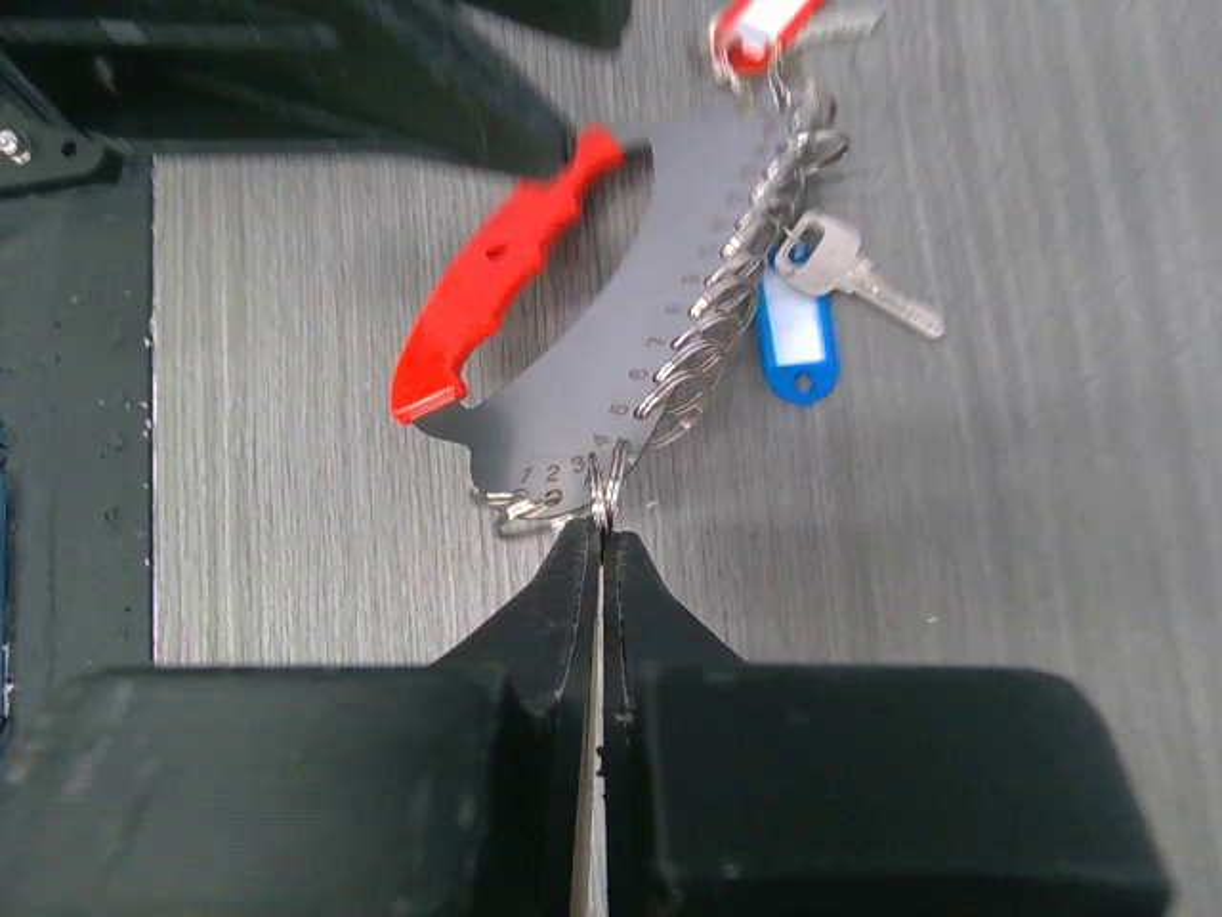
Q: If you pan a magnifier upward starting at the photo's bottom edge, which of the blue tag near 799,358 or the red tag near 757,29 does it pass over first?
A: the blue tag
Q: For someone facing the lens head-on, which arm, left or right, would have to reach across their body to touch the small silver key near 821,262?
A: right
